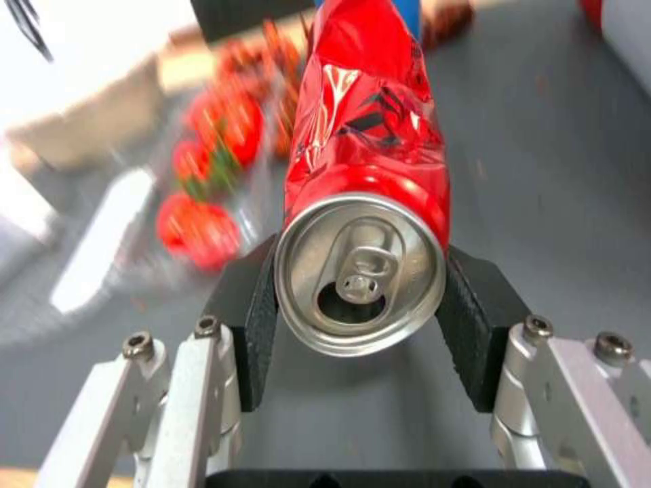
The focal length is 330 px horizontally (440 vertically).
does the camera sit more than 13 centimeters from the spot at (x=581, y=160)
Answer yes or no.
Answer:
Yes
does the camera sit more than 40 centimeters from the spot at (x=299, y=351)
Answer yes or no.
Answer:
No
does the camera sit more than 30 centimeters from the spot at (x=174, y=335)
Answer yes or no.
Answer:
No
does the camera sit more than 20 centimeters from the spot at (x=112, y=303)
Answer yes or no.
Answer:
Yes
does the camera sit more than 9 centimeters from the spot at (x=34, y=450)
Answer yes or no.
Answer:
Yes
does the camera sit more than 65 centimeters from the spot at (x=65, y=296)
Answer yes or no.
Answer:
No
